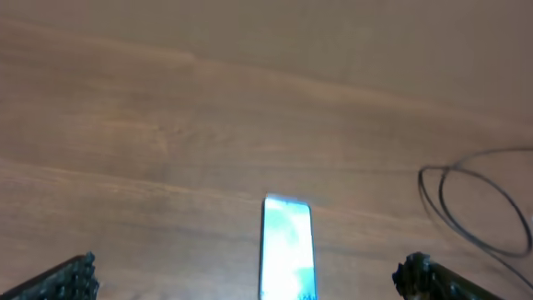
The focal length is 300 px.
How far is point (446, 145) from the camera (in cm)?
66.1
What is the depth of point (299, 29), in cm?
65.1
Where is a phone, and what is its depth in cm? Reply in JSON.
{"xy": [288, 293], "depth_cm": 38.3}
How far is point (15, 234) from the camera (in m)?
0.367
